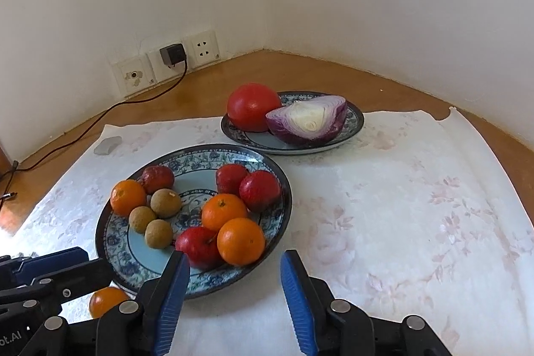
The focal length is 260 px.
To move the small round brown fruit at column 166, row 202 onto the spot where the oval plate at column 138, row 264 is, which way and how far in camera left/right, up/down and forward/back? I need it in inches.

left by 1; down by 2; back by 1

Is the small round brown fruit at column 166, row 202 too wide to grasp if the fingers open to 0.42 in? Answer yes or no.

yes

